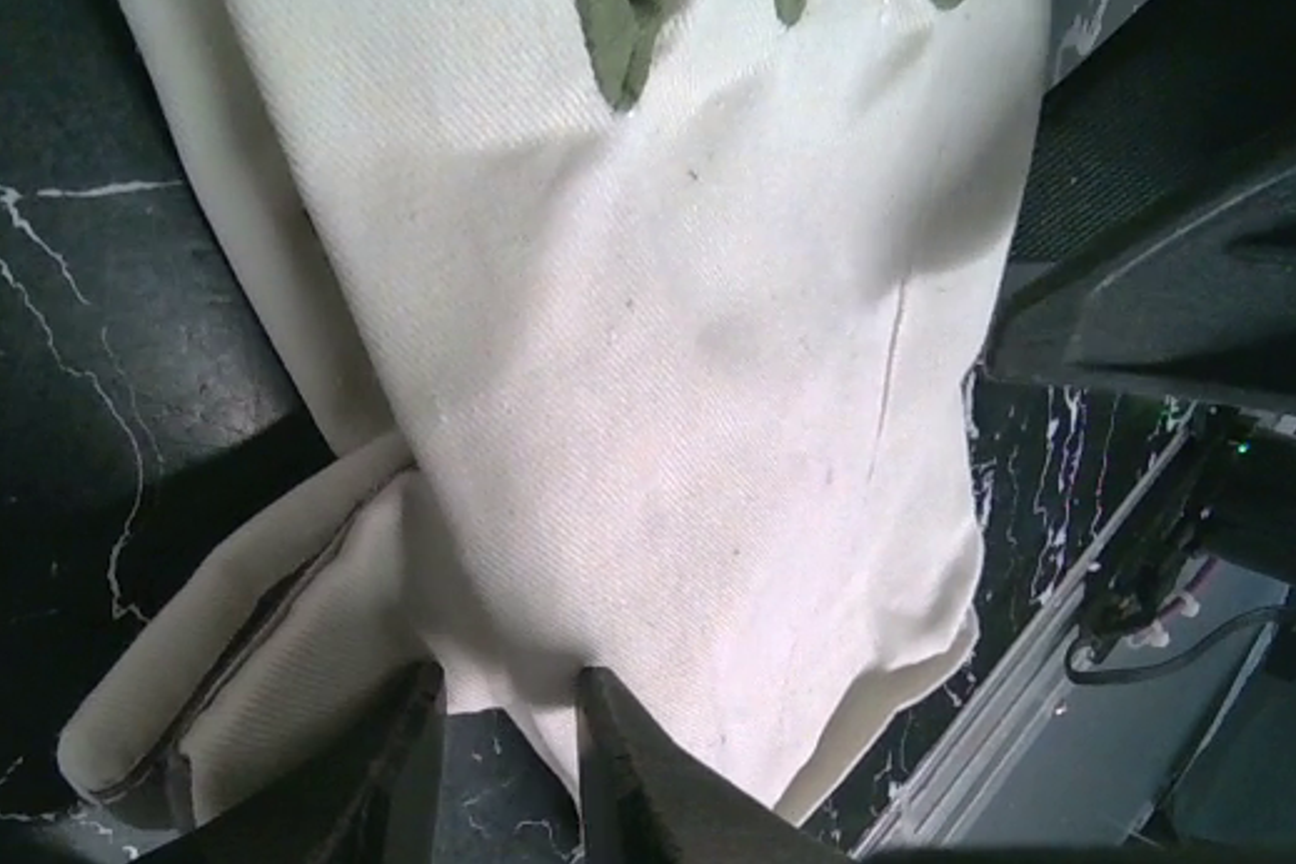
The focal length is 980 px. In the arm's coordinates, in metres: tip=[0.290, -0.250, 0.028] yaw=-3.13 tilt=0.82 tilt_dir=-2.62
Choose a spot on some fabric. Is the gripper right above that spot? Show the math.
Fabric: pixel (672, 328)
Going straight down, the gripper lands at: (507, 685)
Error right in the picture ~ 0.028 m
Error up in the picture ~ 0.050 m
Picture right, in the arm's axes = (cos(yaw), sin(yaw)) = (cos(-3.13), sin(-3.13)) = (-1.000, -0.012)
Picture up, in the arm's axes = (-sin(yaw), cos(yaw)) = (0.012, -1.000)
Move = error right * picture right + error up * picture up = 0.028 * (-1.000, -0.012) + 0.050 * (0.012, -1.000) = (-0.027, -0.050) m
Target = tip + move = (0.290, -0.250) + (-0.027, -0.050) = (0.263, -0.300) m
Distance to move = sqrt((-0.027)**2 + (-0.050)**2) = 0.057 m
Lined up (within 0.02 m)? 0.057 >= 0.02, so no
